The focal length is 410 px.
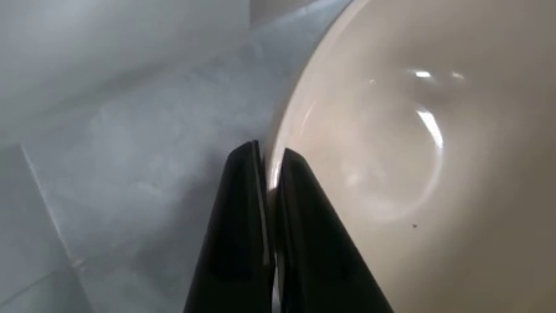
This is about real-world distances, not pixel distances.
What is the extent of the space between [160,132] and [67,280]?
0.299m

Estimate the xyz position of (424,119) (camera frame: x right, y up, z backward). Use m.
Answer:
(0.058, 0.015, -0.169)

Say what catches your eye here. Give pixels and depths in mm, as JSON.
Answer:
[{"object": "bowl", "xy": [460, 162], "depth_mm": 173}]

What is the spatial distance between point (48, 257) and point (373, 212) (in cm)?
63.3

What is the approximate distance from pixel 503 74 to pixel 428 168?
4.4 cm

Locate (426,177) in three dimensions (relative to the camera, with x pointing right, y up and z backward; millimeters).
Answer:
(61, -9, -172)

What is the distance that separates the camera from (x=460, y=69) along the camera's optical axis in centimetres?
16.2

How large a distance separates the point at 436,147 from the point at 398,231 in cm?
3.8

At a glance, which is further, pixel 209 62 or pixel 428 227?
pixel 209 62

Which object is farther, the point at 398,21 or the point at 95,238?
the point at 95,238

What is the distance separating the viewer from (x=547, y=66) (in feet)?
0.509

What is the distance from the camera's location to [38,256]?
600mm

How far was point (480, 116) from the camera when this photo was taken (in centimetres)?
16.9

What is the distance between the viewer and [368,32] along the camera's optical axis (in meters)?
0.138

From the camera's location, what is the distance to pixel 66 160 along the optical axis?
65.3 cm

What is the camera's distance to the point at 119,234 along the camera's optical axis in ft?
2.229

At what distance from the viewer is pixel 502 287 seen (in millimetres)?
160

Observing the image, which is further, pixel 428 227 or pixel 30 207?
pixel 30 207
